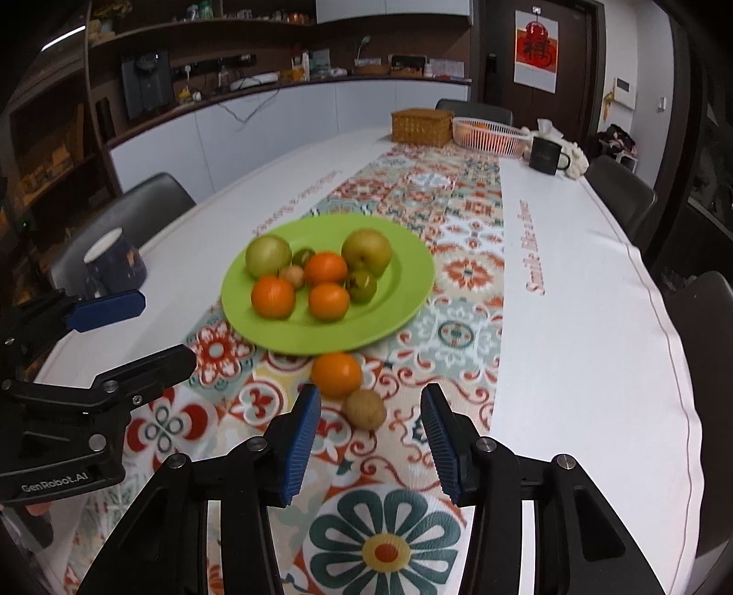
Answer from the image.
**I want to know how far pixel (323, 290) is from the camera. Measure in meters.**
~0.234 metres

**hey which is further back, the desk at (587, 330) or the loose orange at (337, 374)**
the desk

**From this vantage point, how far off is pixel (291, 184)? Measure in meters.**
~0.507 metres

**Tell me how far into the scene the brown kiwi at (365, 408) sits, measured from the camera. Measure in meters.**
~0.172 metres

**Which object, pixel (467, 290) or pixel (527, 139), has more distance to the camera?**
pixel (527, 139)

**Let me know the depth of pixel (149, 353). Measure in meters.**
~0.232 metres

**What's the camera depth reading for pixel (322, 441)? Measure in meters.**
~0.179 metres

